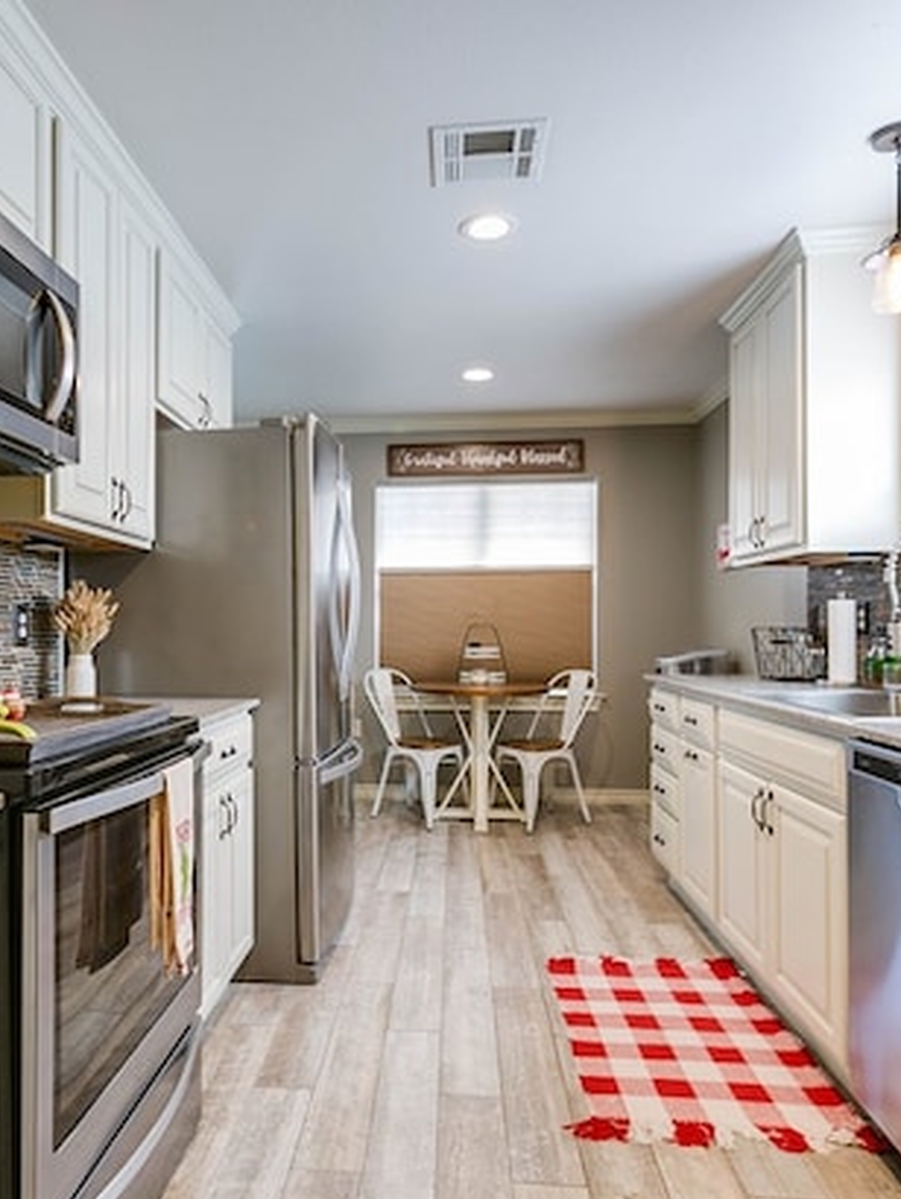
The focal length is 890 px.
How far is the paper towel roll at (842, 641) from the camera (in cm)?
310.2
